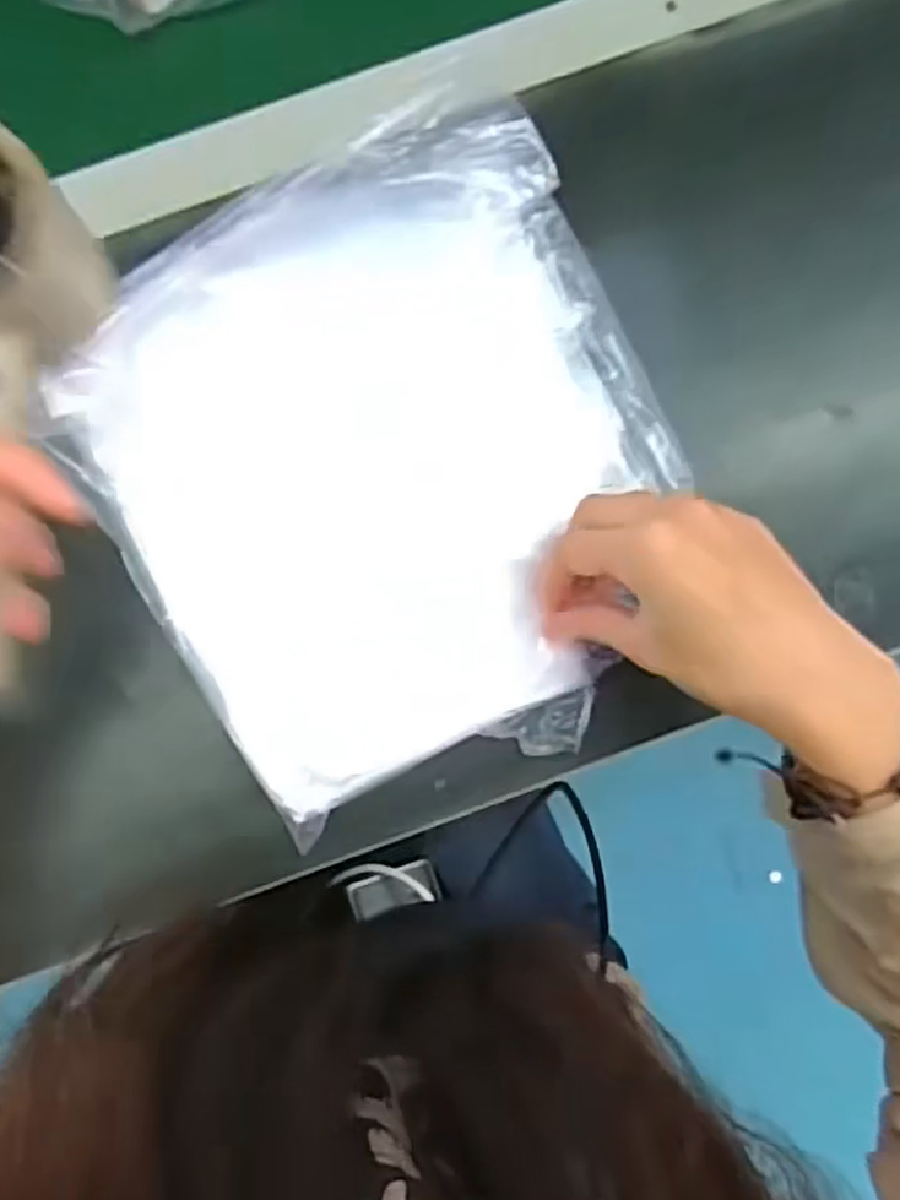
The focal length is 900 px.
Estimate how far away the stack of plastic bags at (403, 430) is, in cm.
41.1
